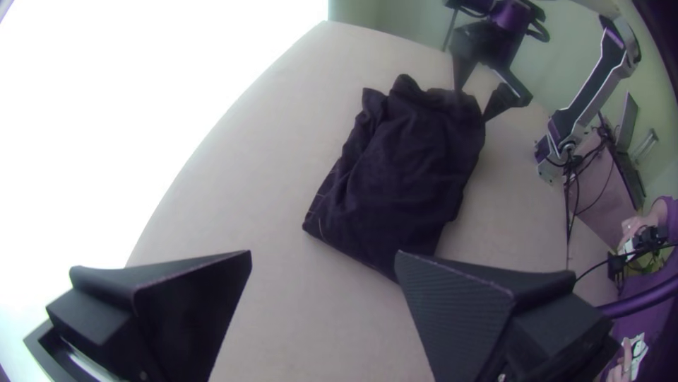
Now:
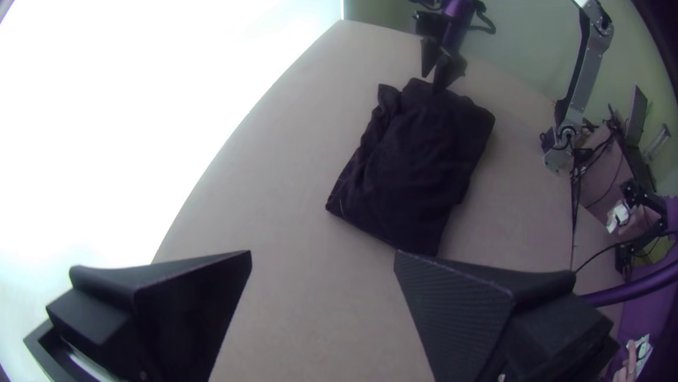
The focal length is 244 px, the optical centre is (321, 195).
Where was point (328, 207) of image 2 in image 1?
[305, 227]
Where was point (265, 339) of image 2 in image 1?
[240, 371]
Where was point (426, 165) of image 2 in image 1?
[416, 178]
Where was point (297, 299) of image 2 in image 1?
[273, 329]
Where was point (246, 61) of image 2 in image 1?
[221, 62]
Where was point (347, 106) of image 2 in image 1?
[327, 111]
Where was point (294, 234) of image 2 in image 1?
[268, 257]
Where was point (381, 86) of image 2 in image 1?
[365, 90]
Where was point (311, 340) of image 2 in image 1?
[290, 373]
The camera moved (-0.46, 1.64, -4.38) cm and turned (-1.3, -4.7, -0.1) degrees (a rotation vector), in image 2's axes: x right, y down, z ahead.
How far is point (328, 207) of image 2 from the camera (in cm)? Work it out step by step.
Same point in image 1: (305, 227)
Lens distortion: small
Without the rotation = (305, 227) rotated by (1.3, 4.7, 0.1) degrees = (325, 221)
Parallax in y = 221 - 207 = 14 px
Pixels from centre = 221 - 195 = 26 px
Depth = (focal length * move down - pixels from centre * move ahead) / parallax = (244 * 1.64 - 26 * (-4.38)) / 14 = (400.16 - (-113.88)) / 14 = 514.04 / 14 = 36.7 cm
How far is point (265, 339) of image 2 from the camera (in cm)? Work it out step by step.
Same point in image 1: (240, 371)
Lens distortion: too large to triangulate
Depth: about 30.1 cm
